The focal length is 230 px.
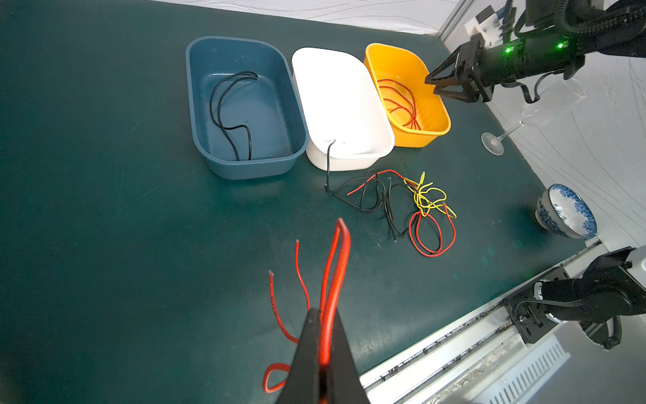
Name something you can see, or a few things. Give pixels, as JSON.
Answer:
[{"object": "wine glass", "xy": [524, 119]}, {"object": "folded red cable", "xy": [335, 266]}, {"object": "blue-patterned bowl", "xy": [566, 211]}]

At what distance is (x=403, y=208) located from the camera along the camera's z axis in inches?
17.02

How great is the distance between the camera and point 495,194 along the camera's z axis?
52.3cm

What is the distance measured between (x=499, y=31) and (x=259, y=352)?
569 mm

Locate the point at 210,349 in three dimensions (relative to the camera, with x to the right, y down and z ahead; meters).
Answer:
(-0.127, 0.172, 0.266)

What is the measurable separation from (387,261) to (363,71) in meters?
0.358

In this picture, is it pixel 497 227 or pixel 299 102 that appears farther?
pixel 497 227

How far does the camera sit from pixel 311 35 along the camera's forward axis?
583 millimetres

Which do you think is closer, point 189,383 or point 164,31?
point 189,383

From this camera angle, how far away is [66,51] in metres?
0.372

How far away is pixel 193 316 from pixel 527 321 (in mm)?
526

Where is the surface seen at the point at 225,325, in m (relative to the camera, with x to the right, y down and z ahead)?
(-0.115, 0.152, 0.280)

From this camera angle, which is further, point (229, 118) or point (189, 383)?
point (229, 118)

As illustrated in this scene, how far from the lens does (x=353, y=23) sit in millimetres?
676

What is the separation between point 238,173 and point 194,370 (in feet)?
0.745

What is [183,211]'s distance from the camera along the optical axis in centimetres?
32.0

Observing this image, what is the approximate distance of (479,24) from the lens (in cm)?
39.2

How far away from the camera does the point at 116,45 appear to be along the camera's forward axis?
0.404m
